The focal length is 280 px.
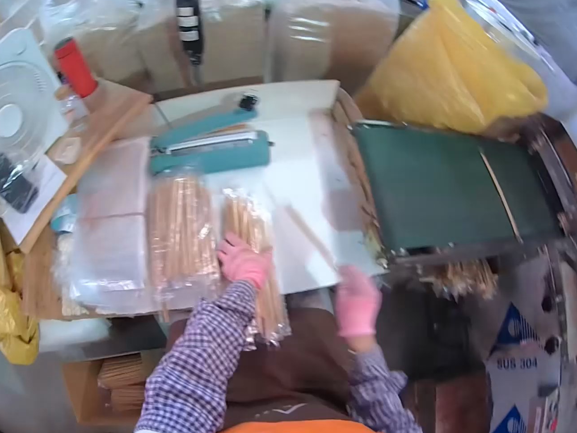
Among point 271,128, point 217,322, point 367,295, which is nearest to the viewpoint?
point 217,322

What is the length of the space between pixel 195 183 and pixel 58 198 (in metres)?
0.347

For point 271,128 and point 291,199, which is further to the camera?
point 271,128

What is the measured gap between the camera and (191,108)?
0.679 metres

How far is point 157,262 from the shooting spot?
0.553m

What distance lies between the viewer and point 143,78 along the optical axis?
0.971m

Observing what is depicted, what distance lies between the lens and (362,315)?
1.325 feet

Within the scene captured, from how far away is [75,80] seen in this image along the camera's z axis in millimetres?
504

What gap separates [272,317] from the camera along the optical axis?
52.8 centimetres

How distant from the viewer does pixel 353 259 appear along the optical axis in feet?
2.005

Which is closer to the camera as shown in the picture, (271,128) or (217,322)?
(217,322)

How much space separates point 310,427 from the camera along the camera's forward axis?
0.246 metres

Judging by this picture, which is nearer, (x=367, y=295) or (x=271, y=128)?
(x=367, y=295)

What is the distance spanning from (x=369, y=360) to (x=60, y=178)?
2.443 feet

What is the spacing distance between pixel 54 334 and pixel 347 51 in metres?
1.538

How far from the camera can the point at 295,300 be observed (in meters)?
0.599

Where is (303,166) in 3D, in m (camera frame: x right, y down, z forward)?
(0.039, -0.130, 0.719)

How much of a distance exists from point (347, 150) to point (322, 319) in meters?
0.457

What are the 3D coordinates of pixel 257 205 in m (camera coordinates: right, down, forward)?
(-0.075, -0.027, 0.659)

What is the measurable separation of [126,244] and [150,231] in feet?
0.219

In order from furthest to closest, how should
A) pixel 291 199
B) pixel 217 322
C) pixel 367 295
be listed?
pixel 291 199 > pixel 367 295 > pixel 217 322

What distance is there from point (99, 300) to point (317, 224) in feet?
1.839

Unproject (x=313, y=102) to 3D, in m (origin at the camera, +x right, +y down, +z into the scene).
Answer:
(0.074, -0.328, 0.745)
